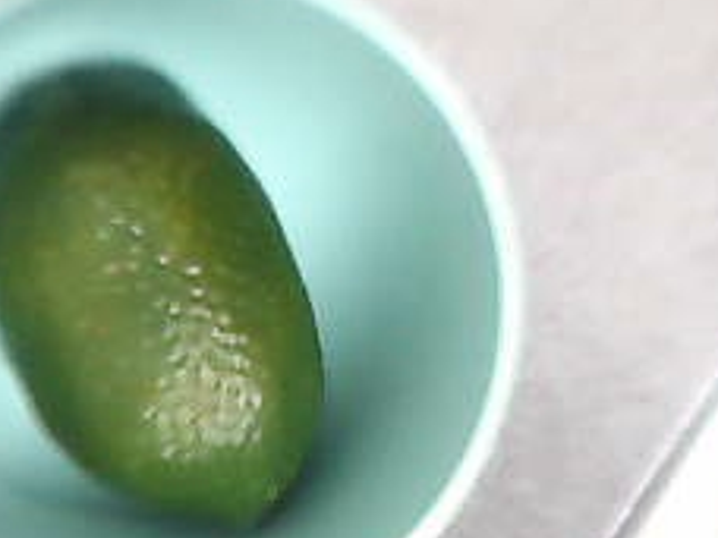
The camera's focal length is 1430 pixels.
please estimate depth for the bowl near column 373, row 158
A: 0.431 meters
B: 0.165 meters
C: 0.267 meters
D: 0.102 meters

C

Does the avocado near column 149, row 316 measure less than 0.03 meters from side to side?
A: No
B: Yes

A

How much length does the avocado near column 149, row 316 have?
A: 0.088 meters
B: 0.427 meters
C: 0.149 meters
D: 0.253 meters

A

